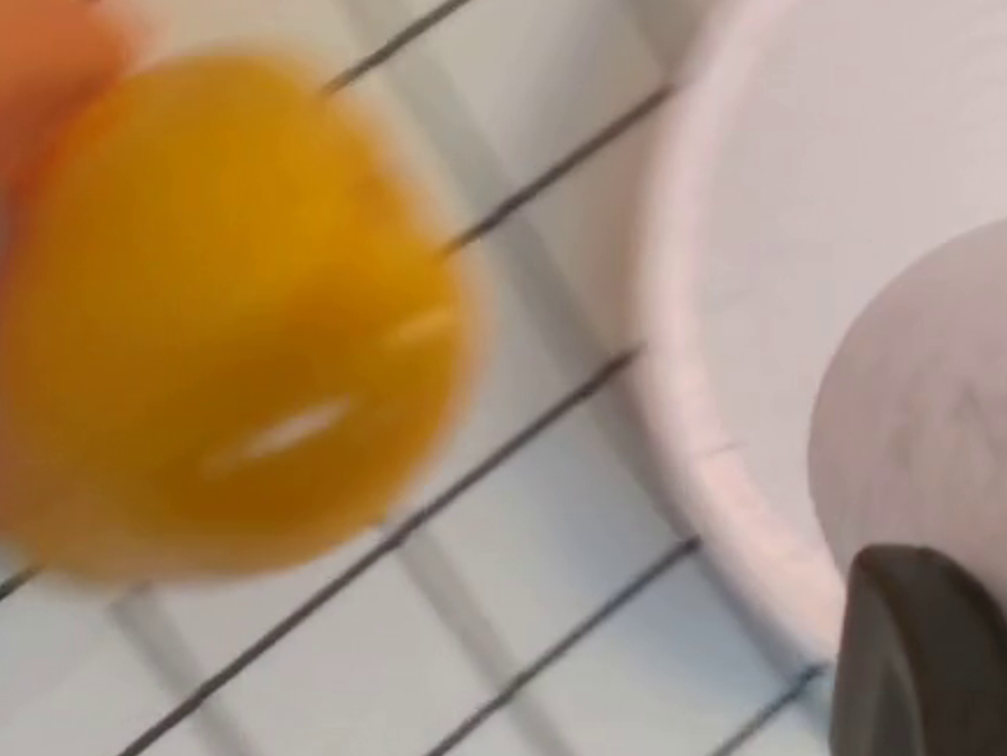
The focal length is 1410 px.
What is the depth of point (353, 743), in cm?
30.8
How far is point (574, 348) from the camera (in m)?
0.321
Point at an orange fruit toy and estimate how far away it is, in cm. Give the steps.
Pixel: (224, 344)
Edge pixels: (172, 64), (236, 573)
Size in pixels = sqrt((236 - 172)^2 + (573 - 64)^2) = 513 px
Physical size: about 8.3 cm
Distance = focal length * physical size / size in pixels = 1410 * 8.3 / 513 = 22.8 cm
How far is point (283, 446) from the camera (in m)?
0.212
